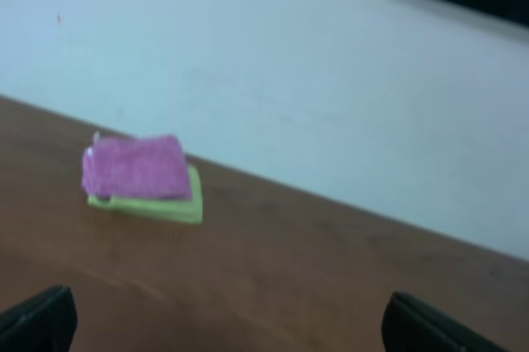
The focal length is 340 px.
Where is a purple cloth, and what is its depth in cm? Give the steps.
Pixel: (134, 169)
Edges: (83, 167), (186, 167)
Size in pixels = 186 - 83 = 103 px
Actual size: about 15.5 cm
Depth = focal length * actual size / size in pixels = 340 * 15.5 / 103 = 51.2 cm
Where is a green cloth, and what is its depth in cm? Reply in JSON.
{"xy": [175, 210], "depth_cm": 49.9}
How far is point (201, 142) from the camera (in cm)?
70.5
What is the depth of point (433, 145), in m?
0.65
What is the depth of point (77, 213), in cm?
46.8
